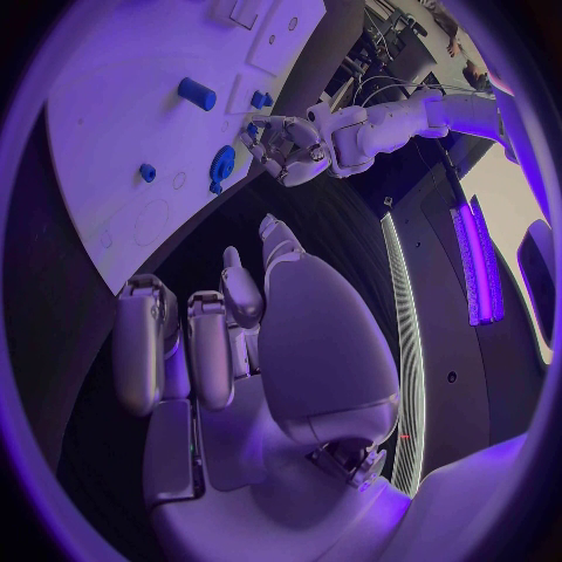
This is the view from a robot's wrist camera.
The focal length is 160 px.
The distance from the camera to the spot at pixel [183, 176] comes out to 18 centimetres.
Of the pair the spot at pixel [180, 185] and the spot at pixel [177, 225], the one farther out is the spot at pixel [177, 225].
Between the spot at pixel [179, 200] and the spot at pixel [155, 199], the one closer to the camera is the spot at pixel [155, 199].
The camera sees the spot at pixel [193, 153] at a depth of 17 centimetres.
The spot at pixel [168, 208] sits 19 centimetres from the camera.
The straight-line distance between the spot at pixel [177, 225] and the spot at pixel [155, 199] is 8 centimetres.
